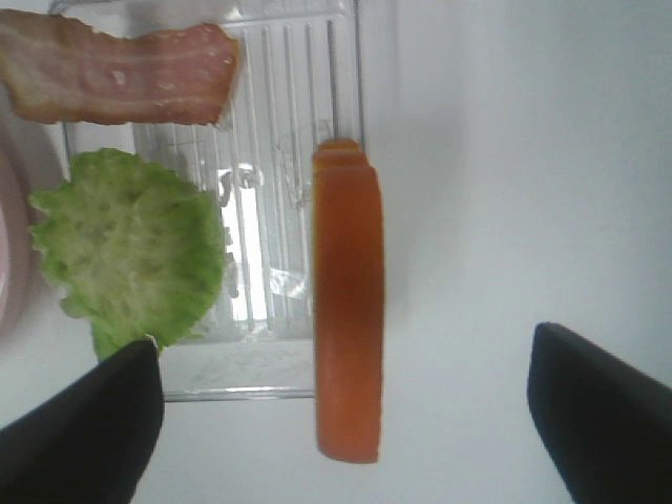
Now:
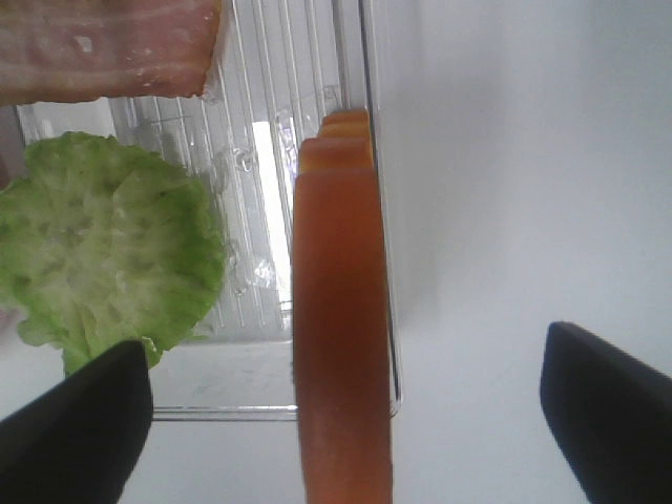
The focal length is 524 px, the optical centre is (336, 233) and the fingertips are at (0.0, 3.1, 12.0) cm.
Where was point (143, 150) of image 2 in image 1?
[161, 167]
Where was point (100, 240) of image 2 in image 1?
[120, 243]
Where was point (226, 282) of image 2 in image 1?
[223, 287]
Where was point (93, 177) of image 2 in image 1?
[120, 188]
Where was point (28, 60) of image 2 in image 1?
[78, 87]
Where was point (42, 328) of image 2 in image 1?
[79, 305]
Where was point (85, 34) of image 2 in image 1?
[121, 69]
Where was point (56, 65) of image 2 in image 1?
[96, 92]
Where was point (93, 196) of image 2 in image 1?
[118, 204]
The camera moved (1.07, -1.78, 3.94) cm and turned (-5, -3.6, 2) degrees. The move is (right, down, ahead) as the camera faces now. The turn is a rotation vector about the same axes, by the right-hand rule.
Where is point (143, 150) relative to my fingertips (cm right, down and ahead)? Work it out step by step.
In image 1: (161, 167)
Lens distortion: small
With the camera's turn undone = (161, 167) rotated by (5, 3.6, -2) degrees = (192, 127)
Parallax in x = 192 - 143 = 49 px
Pixels from centre = 192 - 336 = -144 px
Depth = (focal length · move right - pixels from centre · move ahead) / parallax = (524 · 1.07 - (-144) · 3.94) / 49 = (560.68 - (-567.36)) / 49 = 1128.04 / 49 = 23.0 cm
Right of the camera = (x - centre x) · depth / focal length = (143 - 336) · 23.0 / 524 = -8.5 cm
Down from the camera = (y - centre y) · depth / focal length = (150 - 233) · 23.0 / 524 = -3.6 cm
Offset = (right, down, depth) - fingertips = (-8.5, -3.6, 23.0) - (0.0, 3.1, 12.0) = (-8.5, -6.7, 11.0) cm
Between the fingers? no
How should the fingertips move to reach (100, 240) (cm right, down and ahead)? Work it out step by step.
In image 1: (120, 243)
Lens distortion: small
With the camera's turn undone = (120, 243) rotated by (5, 3.6, -2) degrees = (157, 204)
Parallax in x = 157 - 100 = 57 px
Pixels from centre = 157 - 336 = -179 px
Depth = (focal length · move right - pixels from centre · move ahead) / parallax = (524 · 1.07 - (-179) · 3.94) / 57 = (560.68 - (-705.26)) / 57 = 1265.94 / 57 = 22.2 cm
Right of the camera = (x - centre x) · depth / focal length = (100 - 336) · 22.2 / 524 = -10.0 cm
Down from the camera = (y - centre y) · depth / focal length = (240 - 233) · 22.2 / 524 = 0.3 cm
Offset = (right, down, depth) - fingertips = (-10.0, 0.3, 22.2) - (0.0, 3.1, 12.0) = (-10.0, -2.8, 10.2) cm
Between the fingers? no
